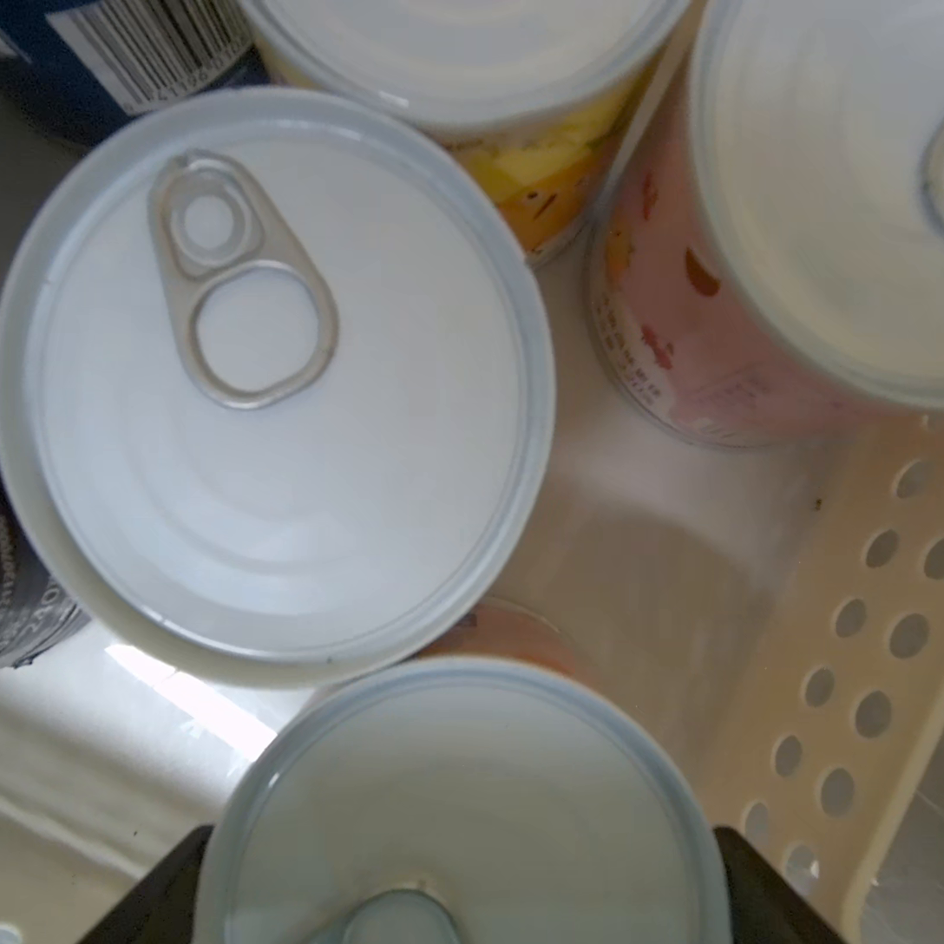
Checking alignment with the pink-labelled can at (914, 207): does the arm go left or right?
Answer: right
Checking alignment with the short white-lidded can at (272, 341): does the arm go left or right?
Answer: left
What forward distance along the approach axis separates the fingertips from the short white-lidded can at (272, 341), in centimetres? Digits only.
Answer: 2.2
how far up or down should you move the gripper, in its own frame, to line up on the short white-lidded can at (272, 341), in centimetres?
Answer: 7.3 up
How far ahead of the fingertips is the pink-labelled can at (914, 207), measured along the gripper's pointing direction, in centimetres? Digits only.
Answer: 3.1
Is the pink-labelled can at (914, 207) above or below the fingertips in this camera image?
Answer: above
